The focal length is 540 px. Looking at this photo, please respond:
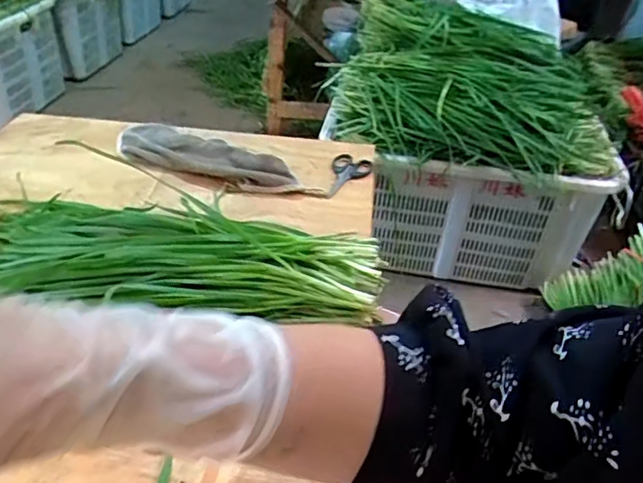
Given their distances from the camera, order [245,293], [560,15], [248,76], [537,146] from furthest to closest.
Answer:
[248,76] → [560,15] → [537,146] → [245,293]

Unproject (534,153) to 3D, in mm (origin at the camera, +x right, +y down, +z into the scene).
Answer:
(478, -196, 1210)

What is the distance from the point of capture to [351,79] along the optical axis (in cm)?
130.8

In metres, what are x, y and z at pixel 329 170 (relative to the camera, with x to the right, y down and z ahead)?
(0.013, -0.111, 0.850)

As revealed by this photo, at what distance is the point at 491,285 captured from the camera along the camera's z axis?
1491 millimetres

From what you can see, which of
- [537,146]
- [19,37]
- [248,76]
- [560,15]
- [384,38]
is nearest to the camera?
[537,146]

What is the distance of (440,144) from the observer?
1.220 m

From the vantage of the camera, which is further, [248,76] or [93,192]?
[248,76]

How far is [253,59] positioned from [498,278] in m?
1.533

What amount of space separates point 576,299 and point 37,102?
1952 mm

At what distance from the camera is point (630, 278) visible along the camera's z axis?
3.980 feet

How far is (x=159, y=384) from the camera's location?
0.174m

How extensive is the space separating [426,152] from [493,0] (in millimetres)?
883

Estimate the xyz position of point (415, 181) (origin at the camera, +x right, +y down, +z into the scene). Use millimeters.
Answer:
(224, -143, 1287)

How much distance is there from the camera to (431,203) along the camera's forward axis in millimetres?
1335

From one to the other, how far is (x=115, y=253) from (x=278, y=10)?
131.8cm

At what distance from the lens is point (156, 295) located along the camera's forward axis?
1.626ft

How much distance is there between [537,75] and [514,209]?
12.84 inches

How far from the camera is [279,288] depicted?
0.509m

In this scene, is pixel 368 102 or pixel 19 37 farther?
pixel 19 37

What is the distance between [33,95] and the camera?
6.483 ft

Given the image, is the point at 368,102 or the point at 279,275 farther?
the point at 368,102
